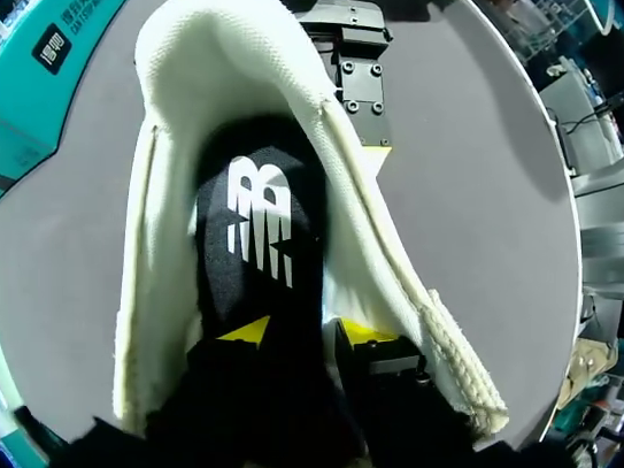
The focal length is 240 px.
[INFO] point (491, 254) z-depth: 16.0 centimeters
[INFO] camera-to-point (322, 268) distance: 11.3 centimeters
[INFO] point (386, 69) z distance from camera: 16.7 centimeters
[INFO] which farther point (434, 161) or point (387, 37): point (434, 161)
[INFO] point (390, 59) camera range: 16.9 centimeters
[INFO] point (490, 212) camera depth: 16.3 centimeters
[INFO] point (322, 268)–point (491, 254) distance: 14.9 centimeters
